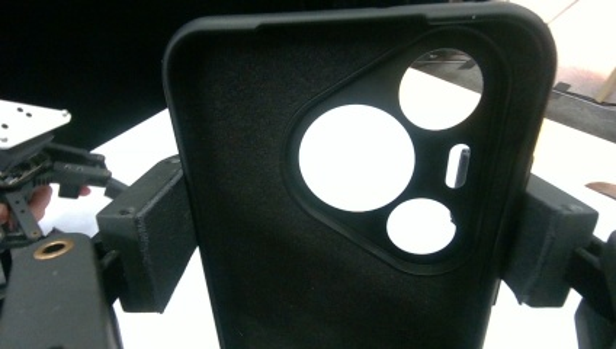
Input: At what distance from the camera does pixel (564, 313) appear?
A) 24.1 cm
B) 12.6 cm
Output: A) 24.1 cm
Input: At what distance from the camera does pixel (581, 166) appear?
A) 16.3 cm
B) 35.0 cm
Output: B) 35.0 cm
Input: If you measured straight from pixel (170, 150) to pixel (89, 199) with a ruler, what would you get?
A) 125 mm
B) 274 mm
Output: A) 125 mm
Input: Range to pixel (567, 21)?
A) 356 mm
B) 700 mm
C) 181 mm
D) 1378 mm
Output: D) 1378 mm
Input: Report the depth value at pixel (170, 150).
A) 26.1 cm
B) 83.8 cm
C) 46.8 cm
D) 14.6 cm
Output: C) 46.8 cm
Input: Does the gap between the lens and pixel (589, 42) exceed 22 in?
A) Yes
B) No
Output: A) Yes
